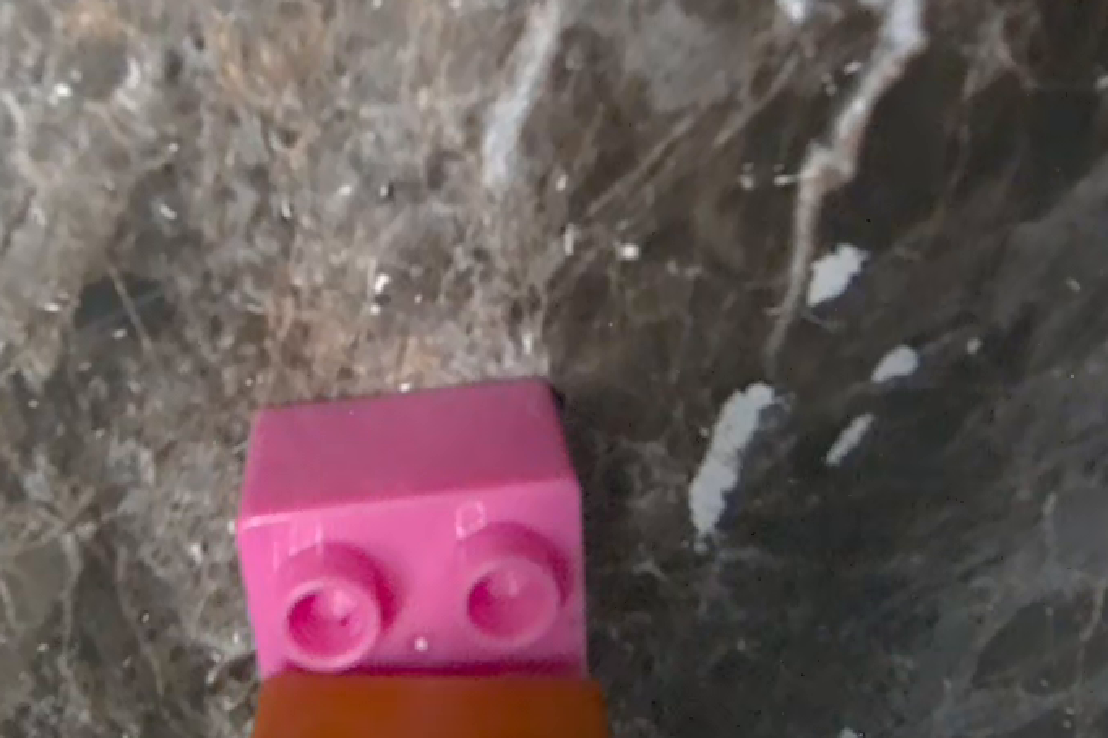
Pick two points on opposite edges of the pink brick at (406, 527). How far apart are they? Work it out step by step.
Real size ≈ 3.2 cm
Endpoints: (237, 528), (581, 526)
Size in pixels = √((581 − 237)² + (528 − 526)²) = 344 px
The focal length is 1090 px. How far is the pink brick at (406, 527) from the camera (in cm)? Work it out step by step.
Distance = focal length × real size ÷ size in pixels = 1090 × 3.2 ÷ 344 = 10.1 cm
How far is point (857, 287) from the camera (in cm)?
11.5
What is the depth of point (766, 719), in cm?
13.6
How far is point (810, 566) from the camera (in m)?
0.128
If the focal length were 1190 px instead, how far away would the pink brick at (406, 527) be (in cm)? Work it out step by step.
Distance = focal length × real size ÷ size in pixels = 1190 × 3.2 ÷ 344 = 11.1 cm
